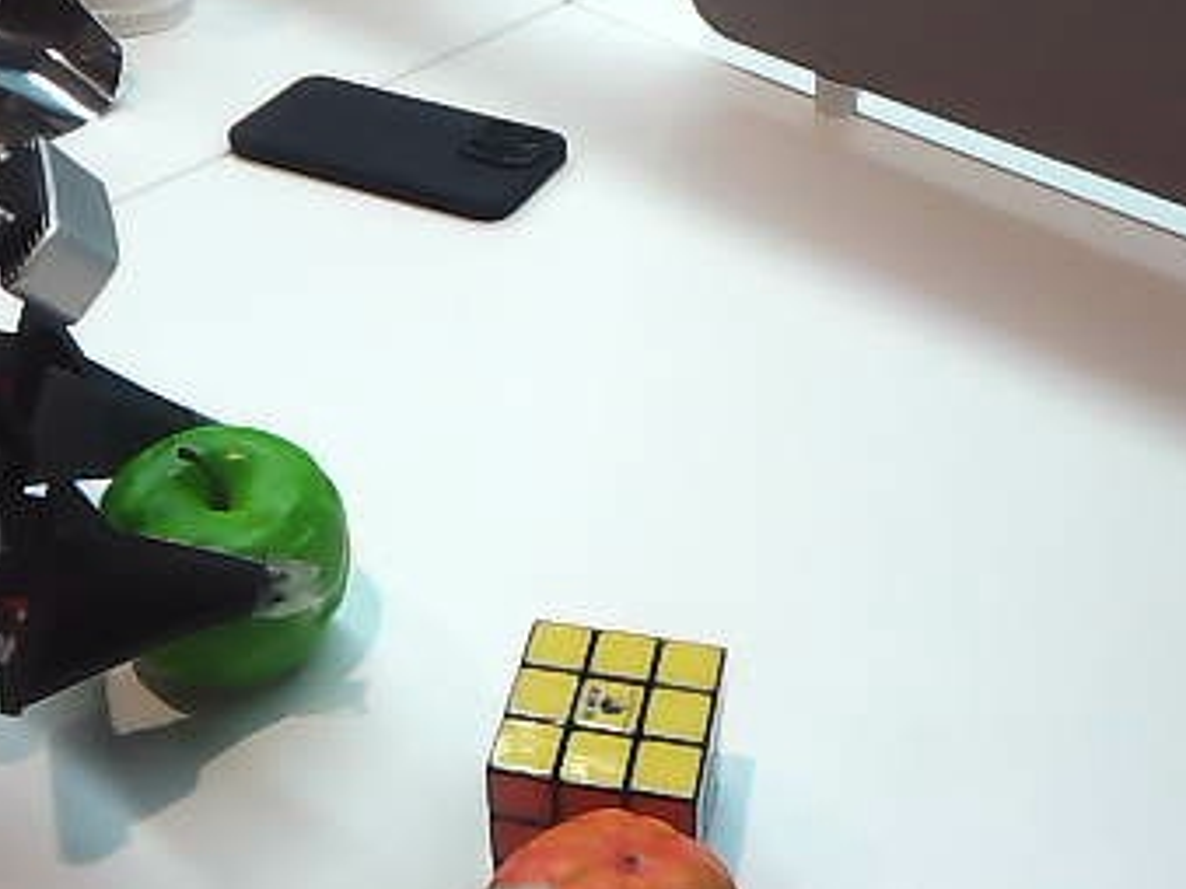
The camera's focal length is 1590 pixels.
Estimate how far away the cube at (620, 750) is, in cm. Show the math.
Physical size ≈ 6.0 cm
Endpoints: (493, 738), (713, 759)
Apparent size = √((713 − 493)² + (759 − 738)²) = 221 px
Depth = focal length × physical size / apparent size = 1590 × 6.0 / 221 = 43.2 cm
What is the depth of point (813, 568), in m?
0.566
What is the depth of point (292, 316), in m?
0.694
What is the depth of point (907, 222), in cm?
75.7
